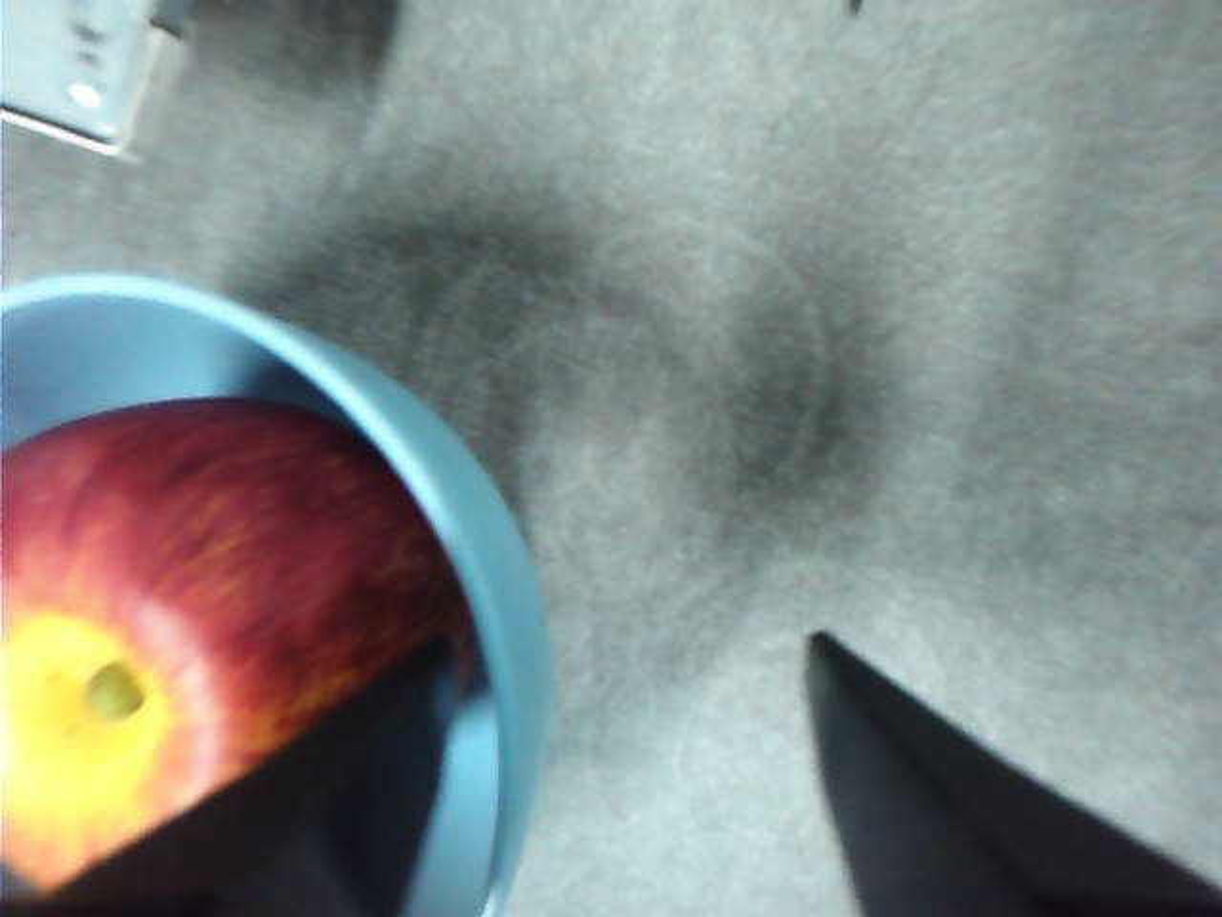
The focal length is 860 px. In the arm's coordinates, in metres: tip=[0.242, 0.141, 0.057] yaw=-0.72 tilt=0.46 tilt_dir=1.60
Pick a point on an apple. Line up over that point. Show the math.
Apple: at (222, 562)
Where the gripper would land: (688, 614)
Offset right in the picture ≈ -0.041 m
Offset up in the picture ≈ 0.017 m
Picture right, in the arm's axes = (cos(yaw), sin(yaw)) = (cos(-0.72), sin(-0.72)) = (0.752, -0.659)
Picture up, in the arm's axes = (-sin(yaw), cos(yaw)) = (0.659, 0.752)
Move = offset right × picture right + offset up × picture up = -0.041 × (0.752, -0.659) + 0.017 × (0.659, 0.752) = (-0.020, 0.040) m
Target = tip + move = (0.242, 0.141) + (-0.020, 0.040) = (0.222, 0.181) m
Length of the move = √((-0.020)² + 0.040²) = 0.045 m
Lined up already (within 0.02 m)? 0.045 ≥ 0.02, so no
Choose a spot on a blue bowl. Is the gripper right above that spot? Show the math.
Blue bowl: at (96, 342)
Where the gripper would land: (688, 614)
Offset right in the picture ≈ -0.080 m
Offset up in the picture ≈ 0.044 m
Picture right, in the arm's axes = (cos(yaw), sin(yaw)) = (cos(-0.72), sin(-0.72)) = (0.752, -0.659)
Picture up, in the arm's axes = (-sin(yaw), cos(yaw)) = (0.659, 0.752)
Move = offset right × picture right + offset up × picture up = -0.080 × (0.752, -0.659) + 0.044 × (0.659, 0.752) = (-0.031, 0.086) m
Target = tip + move = (0.242, 0.141) + (-0.031, 0.086) = (0.211, 0.227) m
Length of the move = √((-0.031)² + 0.086²) = 0.091 m
Lined up (within 0.02 m)? 0.091 ≥ 0.02, so no
